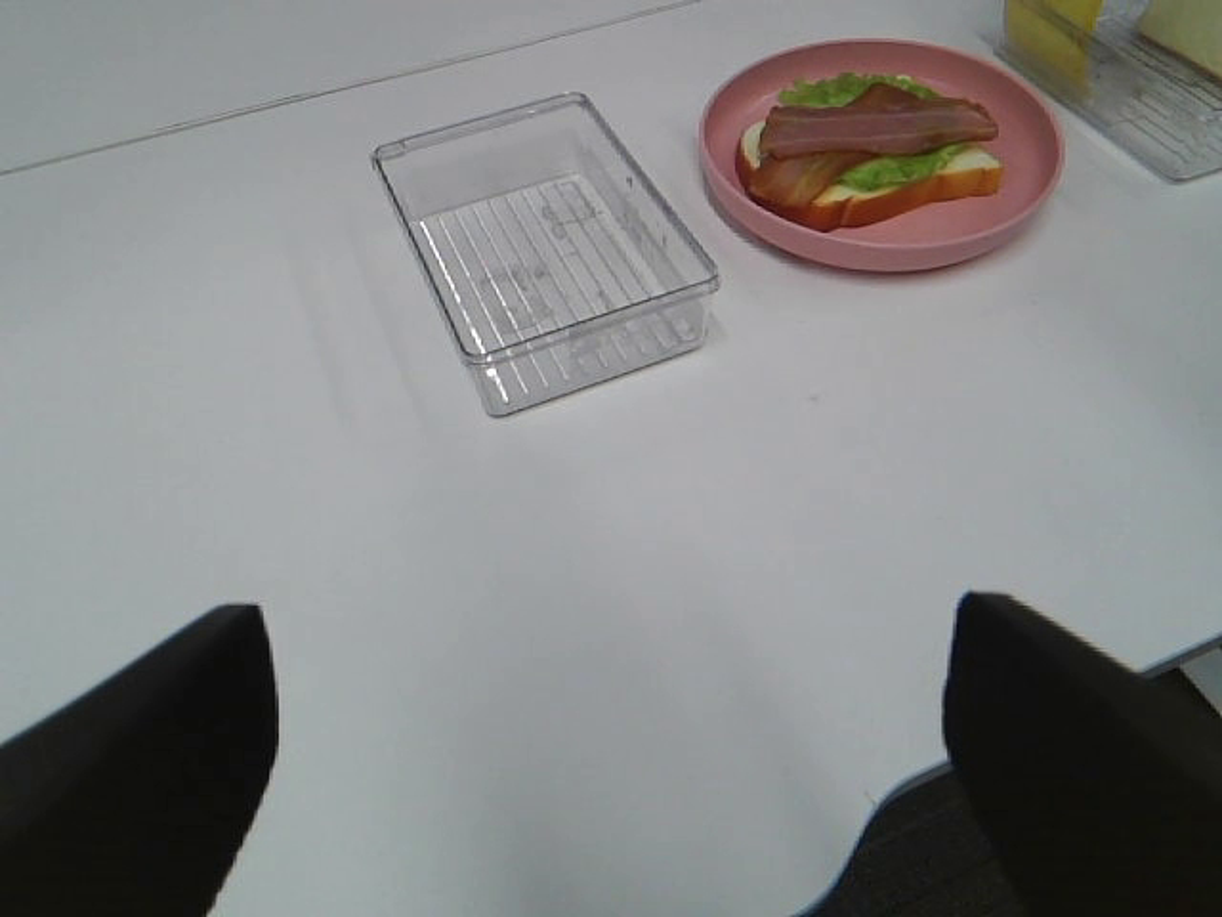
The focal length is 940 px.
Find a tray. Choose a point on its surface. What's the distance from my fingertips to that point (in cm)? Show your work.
Where the fingertips would meet: at (606, 664), depth ≈ 12.1 cm
Tray: at (545, 251), depth ≈ 55.3 cm
Ahead = object depth − fingertip depth = 55.3 − 12.1 = 43.2 cm
Right of the fingertips ≈ -3.7 cm
Down from the fingertips ≈ -12.9 cm
Total distance = √(ahead² + right² + down²) = √(43.2² + (-3.7)² + (-12.9)²) = 45.2 cm
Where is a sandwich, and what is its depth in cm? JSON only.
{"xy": [869, 144], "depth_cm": 54.7}
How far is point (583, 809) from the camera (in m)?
0.35
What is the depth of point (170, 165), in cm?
62.6
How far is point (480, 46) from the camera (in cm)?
70.8
